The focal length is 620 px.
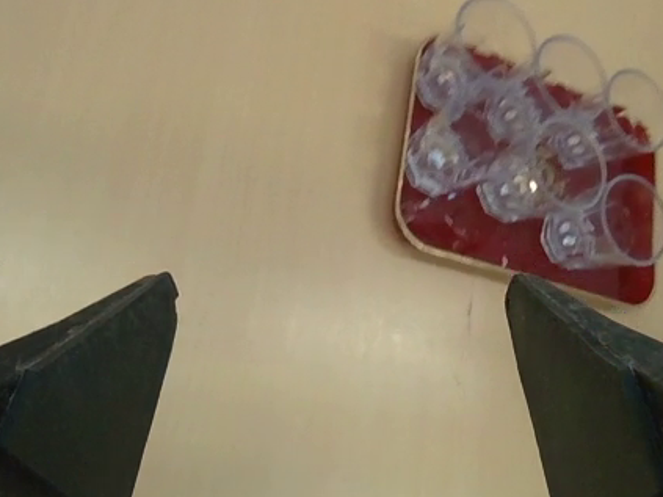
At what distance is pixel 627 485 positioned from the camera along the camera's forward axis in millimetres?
85

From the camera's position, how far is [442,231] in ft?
1.39

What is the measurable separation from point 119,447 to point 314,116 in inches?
12.32

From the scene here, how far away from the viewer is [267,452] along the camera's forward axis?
35.8cm

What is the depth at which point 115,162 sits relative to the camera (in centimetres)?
35.4

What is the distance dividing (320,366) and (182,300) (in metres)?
0.09

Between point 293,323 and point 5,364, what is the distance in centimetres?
28.5

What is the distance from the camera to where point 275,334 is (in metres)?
0.37

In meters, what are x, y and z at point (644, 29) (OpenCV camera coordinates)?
(0.296, -0.207, 0.553)

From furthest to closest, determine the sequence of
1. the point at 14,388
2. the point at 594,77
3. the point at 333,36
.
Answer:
the point at 594,77, the point at 333,36, the point at 14,388

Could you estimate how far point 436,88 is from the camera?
0.42 m

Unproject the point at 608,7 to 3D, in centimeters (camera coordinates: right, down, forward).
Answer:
(25.5, -22.2, 53.9)

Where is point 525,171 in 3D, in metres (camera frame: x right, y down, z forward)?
(0.147, -0.058, 0.453)

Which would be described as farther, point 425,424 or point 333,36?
point 333,36

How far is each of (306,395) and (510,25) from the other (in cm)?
33.6

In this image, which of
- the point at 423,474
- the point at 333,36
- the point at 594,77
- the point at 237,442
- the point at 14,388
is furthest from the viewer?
the point at 594,77

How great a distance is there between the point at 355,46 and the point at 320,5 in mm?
37

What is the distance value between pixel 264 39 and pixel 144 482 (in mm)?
276

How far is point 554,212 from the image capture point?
463 millimetres

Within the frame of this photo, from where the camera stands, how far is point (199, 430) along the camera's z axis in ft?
1.14

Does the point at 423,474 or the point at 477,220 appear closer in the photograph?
the point at 423,474

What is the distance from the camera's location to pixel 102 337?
11.4 centimetres

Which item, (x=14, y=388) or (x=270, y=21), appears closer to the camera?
(x=14, y=388)
